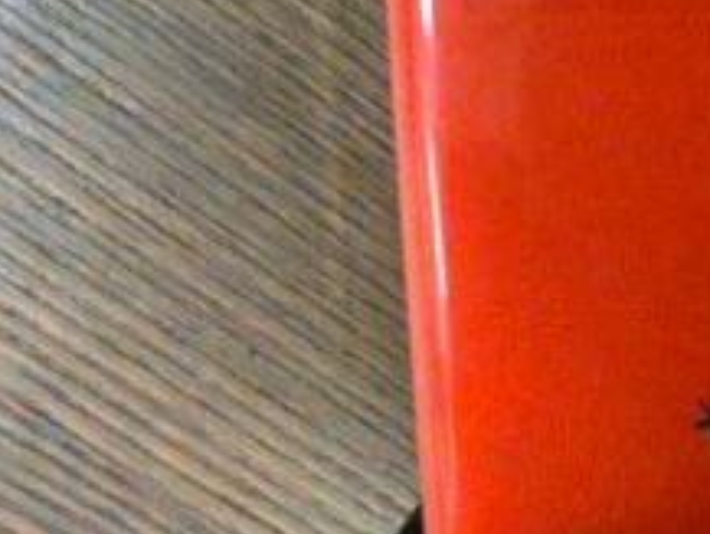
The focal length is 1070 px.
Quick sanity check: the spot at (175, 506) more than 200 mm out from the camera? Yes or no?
no
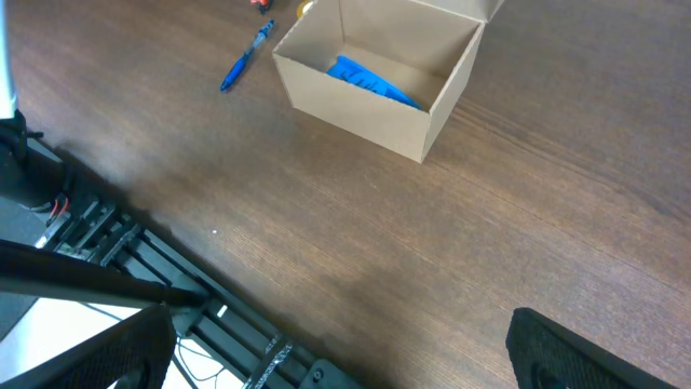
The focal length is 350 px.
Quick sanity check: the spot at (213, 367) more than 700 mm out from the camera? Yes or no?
no
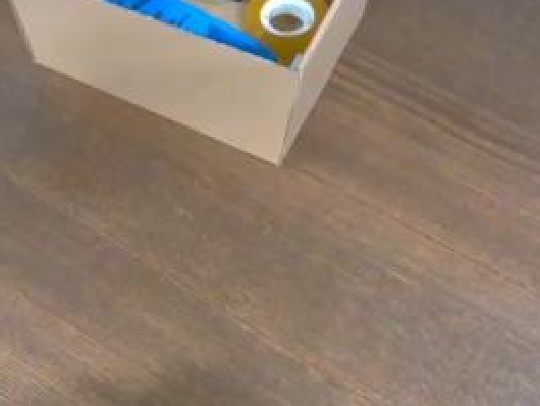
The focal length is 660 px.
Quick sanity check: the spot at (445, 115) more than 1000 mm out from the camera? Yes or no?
no
